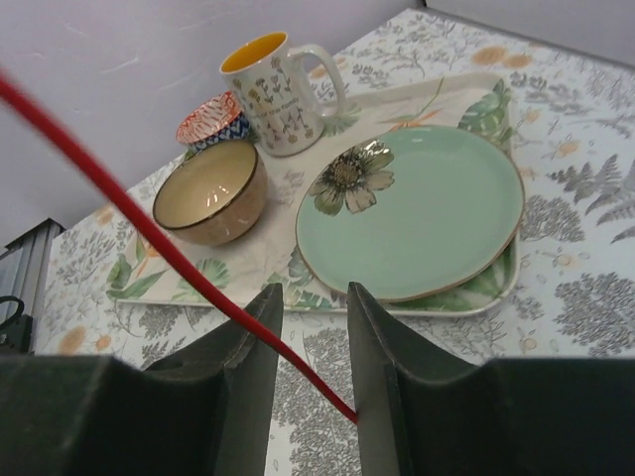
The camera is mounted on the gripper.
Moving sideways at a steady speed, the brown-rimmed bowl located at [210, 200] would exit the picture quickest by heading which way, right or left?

Left

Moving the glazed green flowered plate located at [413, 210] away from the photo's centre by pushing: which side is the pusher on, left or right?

Left

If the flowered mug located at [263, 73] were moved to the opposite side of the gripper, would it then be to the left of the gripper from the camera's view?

No

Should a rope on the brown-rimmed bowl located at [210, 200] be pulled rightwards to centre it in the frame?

Yes

